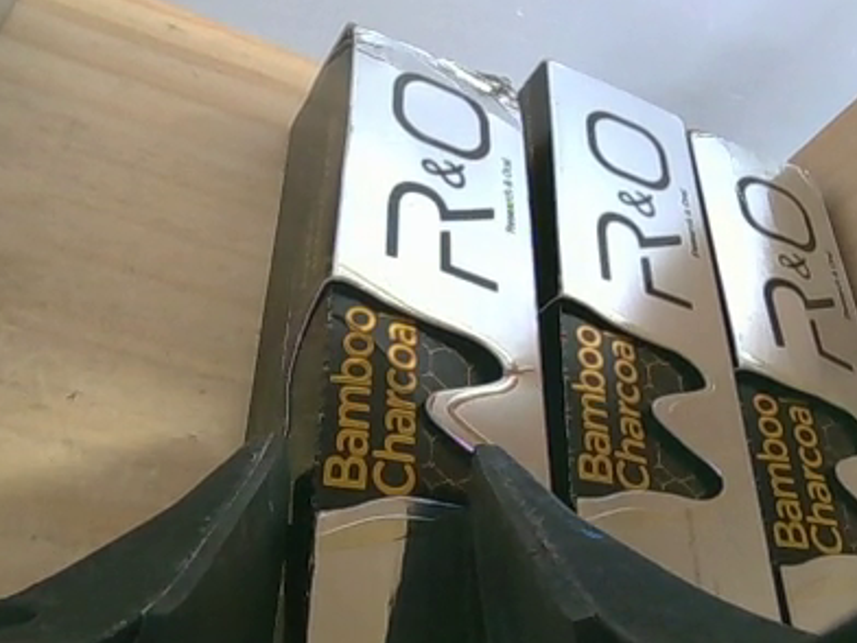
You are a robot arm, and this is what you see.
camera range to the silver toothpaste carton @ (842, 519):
7.3 inches
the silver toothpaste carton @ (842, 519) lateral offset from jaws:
4.0 inches right
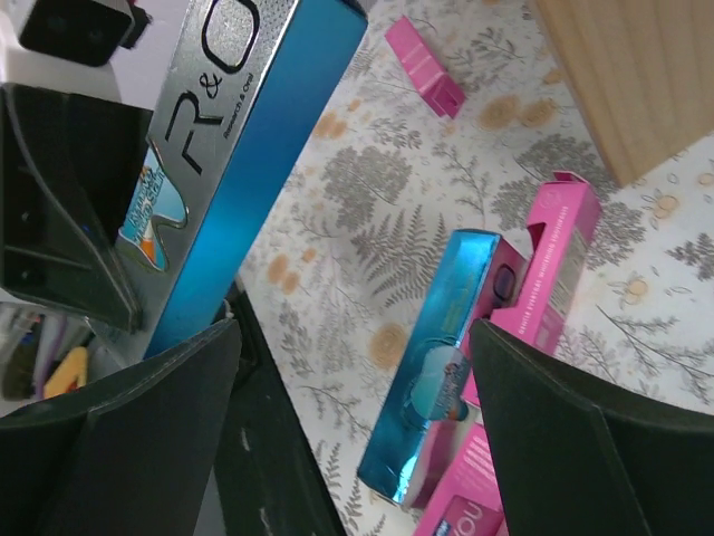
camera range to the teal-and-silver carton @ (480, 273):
11.5 inches
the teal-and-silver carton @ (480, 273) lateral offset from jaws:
3.2 inches right
